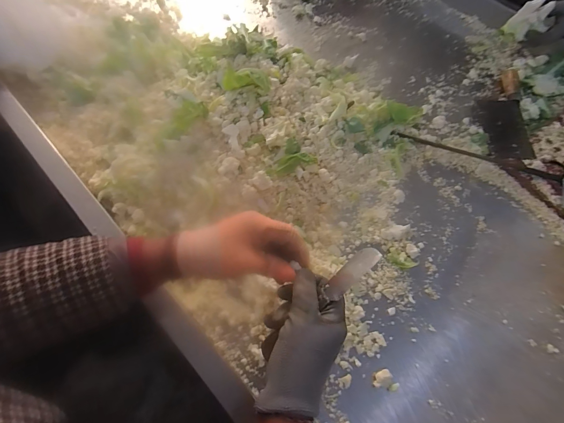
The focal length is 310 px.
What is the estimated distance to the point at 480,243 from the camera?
56.5cm

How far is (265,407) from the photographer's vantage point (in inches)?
11.00

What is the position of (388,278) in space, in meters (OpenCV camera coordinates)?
(0.182, 0.114, 0.520)

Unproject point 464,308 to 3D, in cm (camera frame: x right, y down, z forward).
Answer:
(30.3, 16.1, 51.0)

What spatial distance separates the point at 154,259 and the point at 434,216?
0.501m

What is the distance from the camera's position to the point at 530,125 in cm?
70.9

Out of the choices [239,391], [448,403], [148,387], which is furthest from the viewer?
[148,387]

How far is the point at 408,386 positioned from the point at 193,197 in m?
0.443

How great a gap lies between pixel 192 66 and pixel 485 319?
28.22 inches

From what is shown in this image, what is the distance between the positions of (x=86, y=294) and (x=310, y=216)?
0.352 m

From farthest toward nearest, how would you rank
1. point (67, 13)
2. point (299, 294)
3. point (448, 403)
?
1. point (67, 13)
2. point (448, 403)
3. point (299, 294)

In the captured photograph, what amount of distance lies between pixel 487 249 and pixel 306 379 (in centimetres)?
46.3

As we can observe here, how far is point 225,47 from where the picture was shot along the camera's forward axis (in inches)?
23.70

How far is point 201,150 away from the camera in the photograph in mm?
526

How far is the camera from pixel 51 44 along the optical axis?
2.121 ft

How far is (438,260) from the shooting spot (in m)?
0.545

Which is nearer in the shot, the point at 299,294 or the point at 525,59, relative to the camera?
the point at 299,294

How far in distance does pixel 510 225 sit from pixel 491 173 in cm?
11.5

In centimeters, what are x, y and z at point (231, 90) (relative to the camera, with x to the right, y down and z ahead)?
(-9.4, -22.5, 57.0)

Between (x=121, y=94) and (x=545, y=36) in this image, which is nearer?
(x=121, y=94)

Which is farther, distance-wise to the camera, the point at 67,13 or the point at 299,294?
the point at 67,13

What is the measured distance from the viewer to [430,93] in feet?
2.445

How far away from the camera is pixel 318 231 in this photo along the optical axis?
54.0 centimetres
